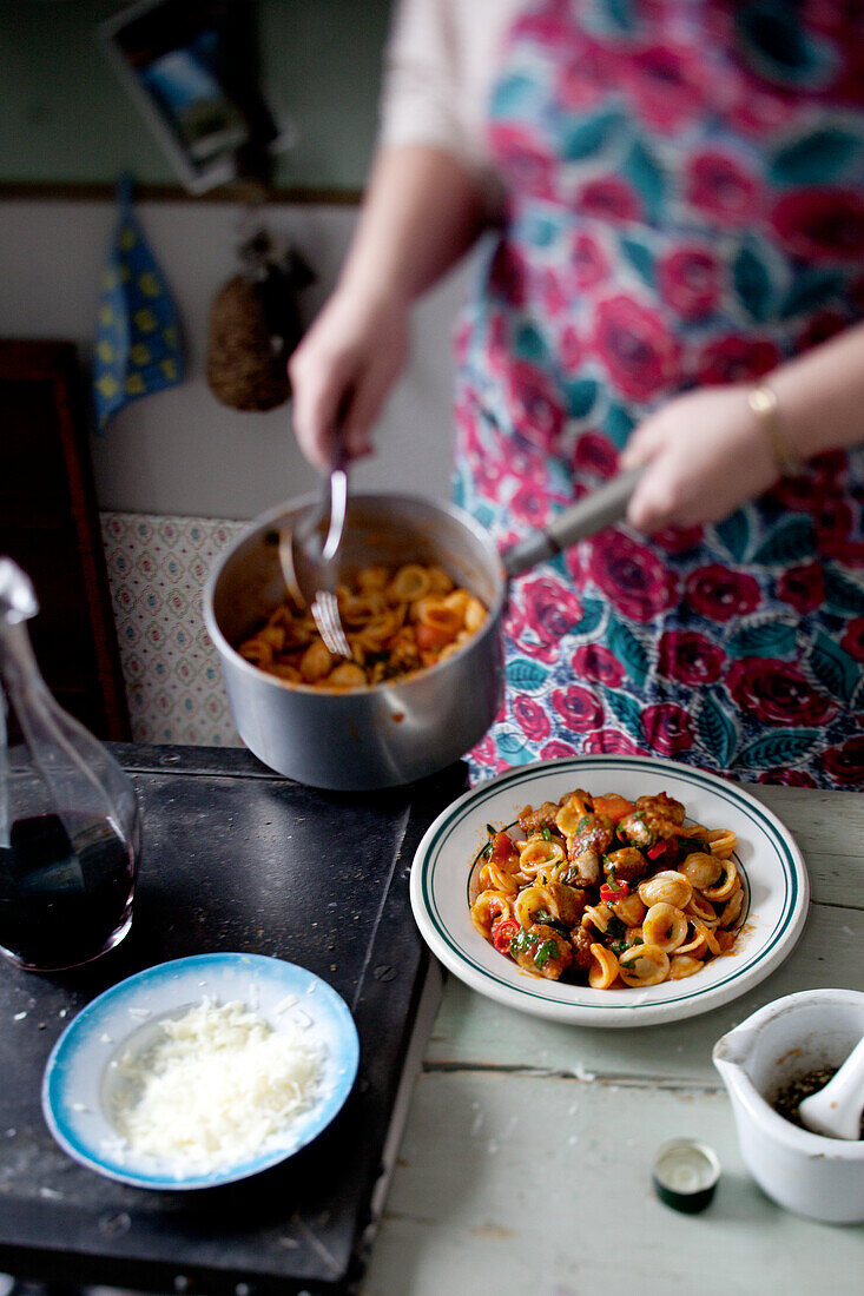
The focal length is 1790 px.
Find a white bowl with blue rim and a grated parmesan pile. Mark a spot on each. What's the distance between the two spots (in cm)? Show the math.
White bowl with blue rim: at (138, 1032), depth ≈ 105.9 cm
Grated parmesan pile: at (216, 1086), depth ≈ 101.9 cm
Offset across the image ≈ 5.6 cm
Depth offset = 105.9 - 101.9 = 4.0 cm
Straight-line distance = √(offset across the image² + depth offset²) = √(5.6² + 4.0²) = 6.9 cm
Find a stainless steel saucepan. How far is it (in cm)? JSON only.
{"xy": [398, 707], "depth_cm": 102.1}
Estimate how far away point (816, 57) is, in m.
1.033
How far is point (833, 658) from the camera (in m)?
1.249
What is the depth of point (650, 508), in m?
1.052
